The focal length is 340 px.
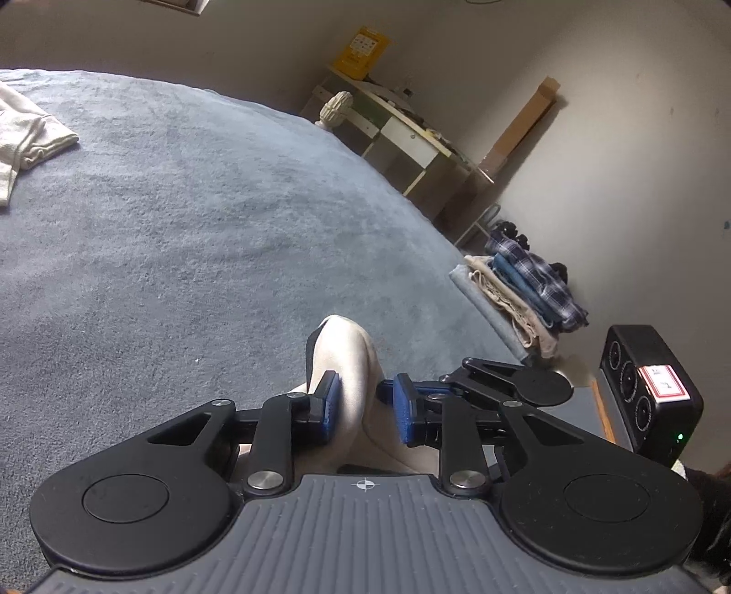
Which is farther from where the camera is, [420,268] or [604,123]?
[604,123]

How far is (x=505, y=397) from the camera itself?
20.6 centimetres

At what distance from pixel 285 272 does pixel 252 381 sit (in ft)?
0.458

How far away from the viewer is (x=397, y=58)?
161.0 cm

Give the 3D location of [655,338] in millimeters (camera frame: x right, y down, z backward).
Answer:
(177, 23, -154)

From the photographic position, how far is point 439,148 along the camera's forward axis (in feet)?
4.110

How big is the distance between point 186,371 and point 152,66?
1.310 m

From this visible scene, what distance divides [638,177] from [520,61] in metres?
0.868

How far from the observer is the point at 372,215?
609mm

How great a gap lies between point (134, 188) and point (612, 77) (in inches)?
80.63

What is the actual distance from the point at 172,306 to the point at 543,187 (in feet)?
5.677

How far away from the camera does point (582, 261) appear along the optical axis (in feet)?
4.802

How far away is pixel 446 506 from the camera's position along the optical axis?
0.180ft

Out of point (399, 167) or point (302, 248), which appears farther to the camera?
point (399, 167)

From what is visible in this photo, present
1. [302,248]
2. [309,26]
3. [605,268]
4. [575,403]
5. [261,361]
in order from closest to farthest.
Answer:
[575,403] → [261,361] → [302,248] → [309,26] → [605,268]

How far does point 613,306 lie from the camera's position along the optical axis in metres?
1.420

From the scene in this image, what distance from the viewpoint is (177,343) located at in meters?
0.204

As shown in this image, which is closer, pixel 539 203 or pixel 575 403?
pixel 575 403

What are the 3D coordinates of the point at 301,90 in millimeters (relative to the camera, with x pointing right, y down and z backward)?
(-324, -1030, -1429)

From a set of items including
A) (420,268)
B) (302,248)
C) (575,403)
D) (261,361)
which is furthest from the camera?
(420,268)

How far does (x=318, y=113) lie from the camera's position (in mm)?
1457

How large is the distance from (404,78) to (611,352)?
1.950 meters

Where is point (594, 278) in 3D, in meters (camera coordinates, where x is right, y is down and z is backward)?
(1.142, -0.111, -1.448)
